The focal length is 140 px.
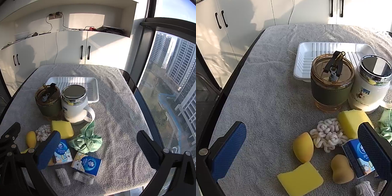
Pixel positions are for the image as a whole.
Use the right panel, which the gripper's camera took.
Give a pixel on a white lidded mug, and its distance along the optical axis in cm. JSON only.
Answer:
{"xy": [368, 87], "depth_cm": 23.2}

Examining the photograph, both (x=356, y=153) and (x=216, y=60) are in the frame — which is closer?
(x=356, y=153)

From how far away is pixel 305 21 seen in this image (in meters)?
0.718

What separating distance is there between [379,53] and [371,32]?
0.214 meters

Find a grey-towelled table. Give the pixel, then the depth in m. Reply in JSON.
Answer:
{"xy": [269, 98], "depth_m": 0.358}

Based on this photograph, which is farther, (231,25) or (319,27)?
(231,25)

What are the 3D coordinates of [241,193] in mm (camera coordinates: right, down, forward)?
(-108, 197, 212)

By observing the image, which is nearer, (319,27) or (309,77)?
(309,77)

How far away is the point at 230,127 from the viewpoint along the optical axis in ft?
1.031

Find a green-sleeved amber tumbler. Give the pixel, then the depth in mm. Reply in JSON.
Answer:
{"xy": [331, 85], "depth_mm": 232}

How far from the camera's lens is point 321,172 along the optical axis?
0.755ft

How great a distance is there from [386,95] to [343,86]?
0.191 m

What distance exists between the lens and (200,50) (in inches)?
37.77

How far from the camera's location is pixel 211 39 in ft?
2.845

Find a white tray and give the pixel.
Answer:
[315,54]

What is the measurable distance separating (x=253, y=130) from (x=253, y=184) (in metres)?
0.128

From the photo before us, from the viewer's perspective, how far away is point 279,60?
0.461 m

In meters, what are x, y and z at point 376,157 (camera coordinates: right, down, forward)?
(0.054, 0.041, 0.072)

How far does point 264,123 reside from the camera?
31.3 centimetres

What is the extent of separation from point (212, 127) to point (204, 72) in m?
1.101

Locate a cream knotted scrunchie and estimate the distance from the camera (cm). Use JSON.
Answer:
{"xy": [327, 136], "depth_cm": 24.5}

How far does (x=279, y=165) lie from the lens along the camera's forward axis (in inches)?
9.83
